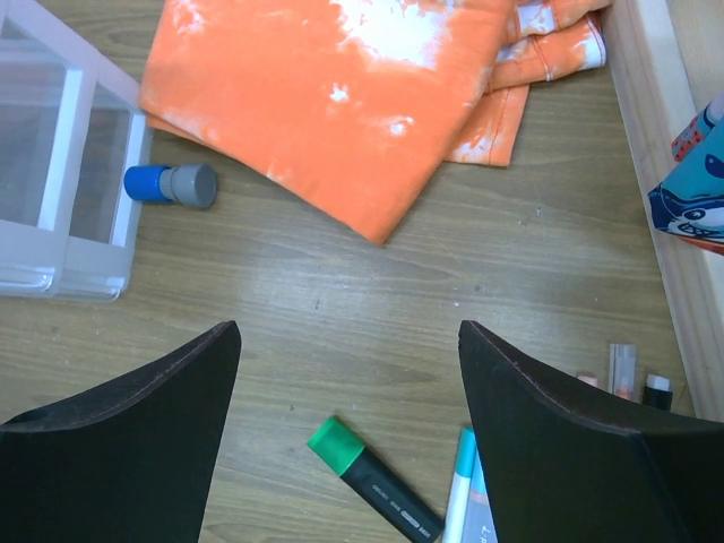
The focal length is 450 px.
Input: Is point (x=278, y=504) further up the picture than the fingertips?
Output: nope
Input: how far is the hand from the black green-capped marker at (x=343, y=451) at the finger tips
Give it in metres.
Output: 0.181 metres
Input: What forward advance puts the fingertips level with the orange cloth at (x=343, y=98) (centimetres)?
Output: 21.9 centimetres
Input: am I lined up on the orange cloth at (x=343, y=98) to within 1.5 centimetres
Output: nope
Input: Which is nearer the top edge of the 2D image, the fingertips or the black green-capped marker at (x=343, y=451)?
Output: the fingertips
